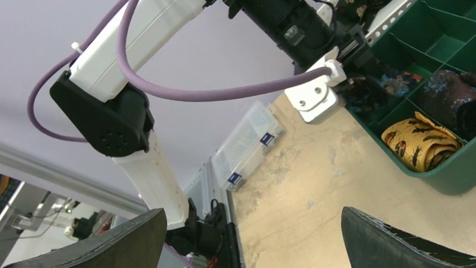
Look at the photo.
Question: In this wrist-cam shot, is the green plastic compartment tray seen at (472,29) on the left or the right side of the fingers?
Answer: right

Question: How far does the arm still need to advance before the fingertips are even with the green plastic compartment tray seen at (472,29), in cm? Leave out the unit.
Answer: 30.2

